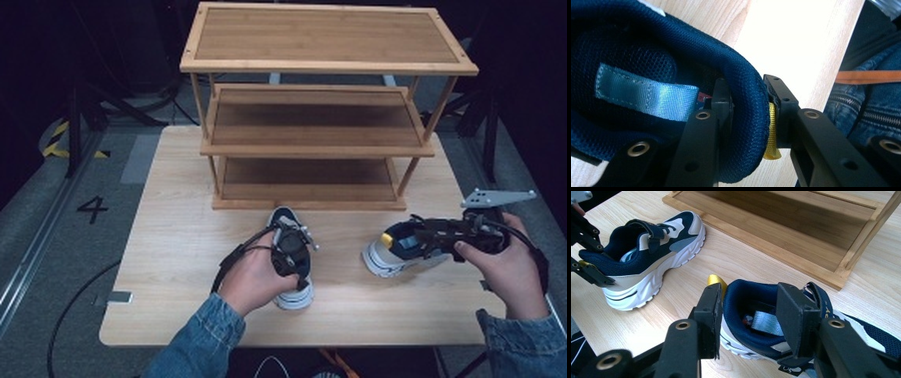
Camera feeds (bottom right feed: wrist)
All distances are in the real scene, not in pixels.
The distance from the spot at pixel (801, 356) to the spot at pixel (875, 294) is 0.25 metres.
From the viewpoint of this photo, the blue insole tag at (767, 323) is 0.18 metres away.
In camera coordinates, the spot at pixel (631, 295) has a depth of 0.27 metres.
From where the picture was taken, the spot at pixel (875, 294) is about 0.25 metres away.
The nearer to the camera, of the spot at pixel (800, 268) and the spot at pixel (618, 276), is the spot at pixel (618, 276).
